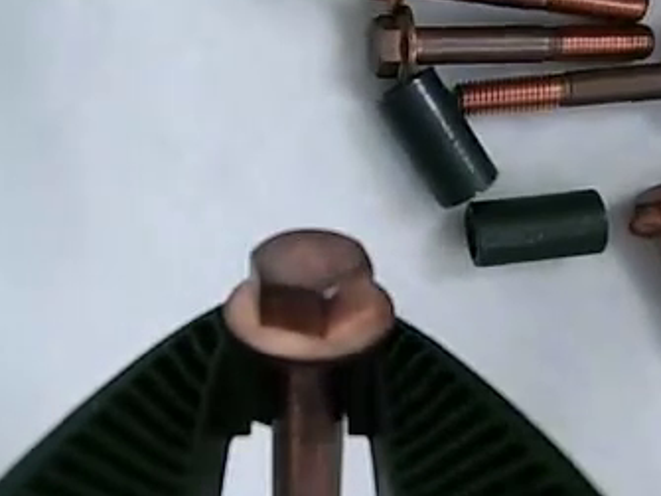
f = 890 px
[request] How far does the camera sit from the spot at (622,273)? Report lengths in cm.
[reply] 25 centimetres.
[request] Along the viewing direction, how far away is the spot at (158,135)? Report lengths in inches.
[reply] 9 inches.
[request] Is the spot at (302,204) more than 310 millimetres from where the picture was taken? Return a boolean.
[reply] False
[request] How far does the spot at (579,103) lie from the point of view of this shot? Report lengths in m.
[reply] 0.23 metres.
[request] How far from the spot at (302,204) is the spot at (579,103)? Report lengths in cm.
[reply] 8 centimetres.
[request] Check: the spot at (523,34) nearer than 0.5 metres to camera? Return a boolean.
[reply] True
